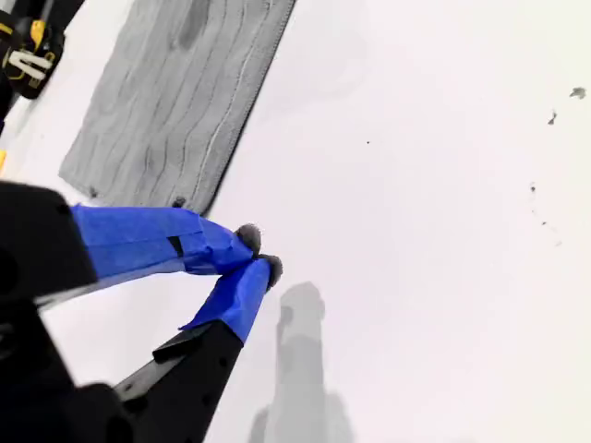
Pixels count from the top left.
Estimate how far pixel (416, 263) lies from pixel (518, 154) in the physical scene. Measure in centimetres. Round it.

5 centimeters

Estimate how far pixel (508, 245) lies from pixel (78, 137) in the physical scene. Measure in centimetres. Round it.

45 centimeters

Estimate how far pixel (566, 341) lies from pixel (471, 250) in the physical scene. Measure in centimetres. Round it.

3 centimeters

